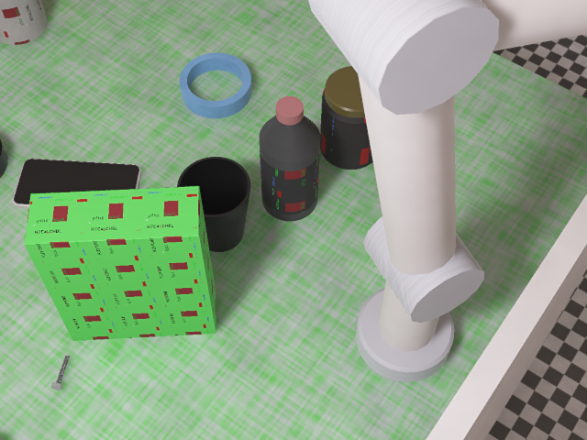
please estimate depth for the bottle seen at (x=289, y=161)
A) 960 millimetres B) 606 millimetres
A
I need the actual distance from the point at (x=492, y=49) to the box seen at (x=125, y=261), not the on-screen one.
A) 966 millimetres B) 450 millimetres
B
Work out whether the box seen at (x=125, y=261) or the point at (x=492, y=49) is the more distant one.
A) the point at (x=492, y=49) B) the box seen at (x=125, y=261)
B
Depth ordering question: the point at (x=281, y=185) in front of the point at (x=457, y=265) relative to the camera?
A) No B) Yes
A
